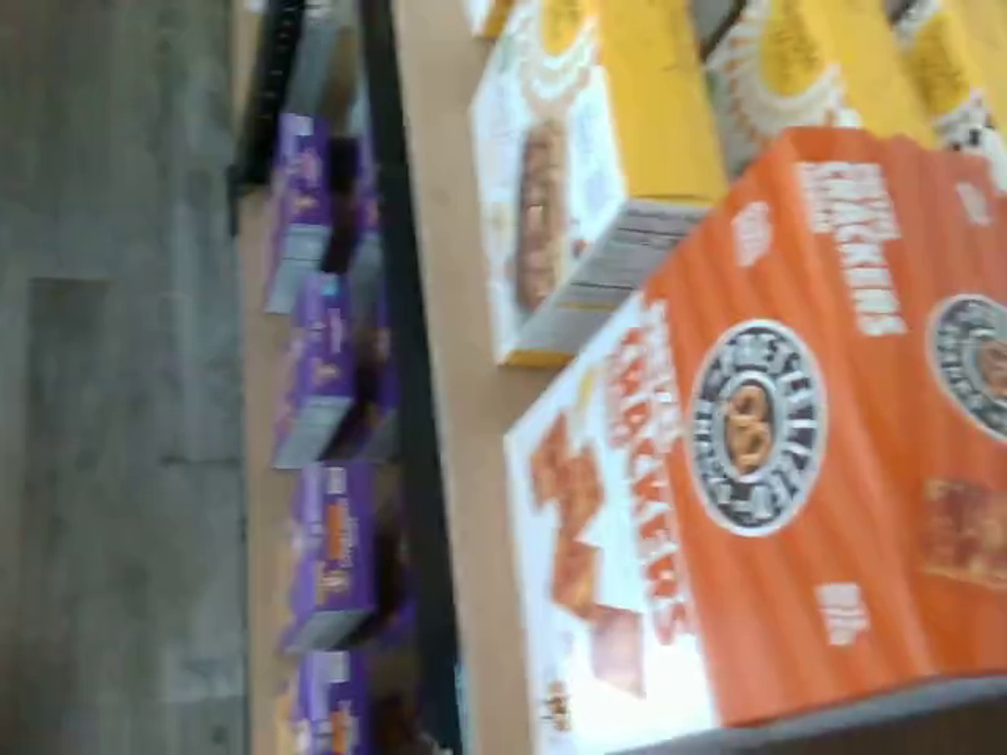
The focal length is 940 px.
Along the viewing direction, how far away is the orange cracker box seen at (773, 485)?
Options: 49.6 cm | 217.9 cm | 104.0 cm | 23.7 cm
23.7 cm
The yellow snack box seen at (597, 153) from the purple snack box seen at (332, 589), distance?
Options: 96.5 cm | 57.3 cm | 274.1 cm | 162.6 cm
57.3 cm
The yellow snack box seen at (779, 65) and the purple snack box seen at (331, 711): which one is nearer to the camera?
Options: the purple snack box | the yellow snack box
the yellow snack box
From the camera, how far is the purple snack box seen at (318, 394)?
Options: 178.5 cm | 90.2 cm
90.2 cm
